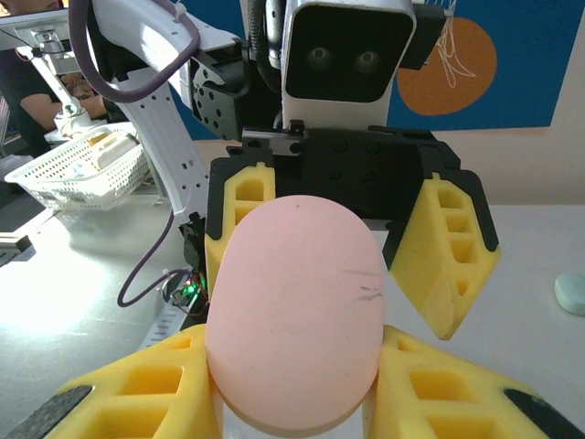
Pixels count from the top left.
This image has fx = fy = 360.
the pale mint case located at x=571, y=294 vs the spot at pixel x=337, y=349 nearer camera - the spot at pixel x=337, y=349
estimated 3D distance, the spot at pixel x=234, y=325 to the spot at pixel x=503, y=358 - 45.0 cm
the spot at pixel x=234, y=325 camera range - 7.9 cm
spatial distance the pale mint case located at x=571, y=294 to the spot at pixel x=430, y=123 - 36.4 cm
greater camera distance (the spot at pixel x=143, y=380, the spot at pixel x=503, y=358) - the spot at pixel x=503, y=358
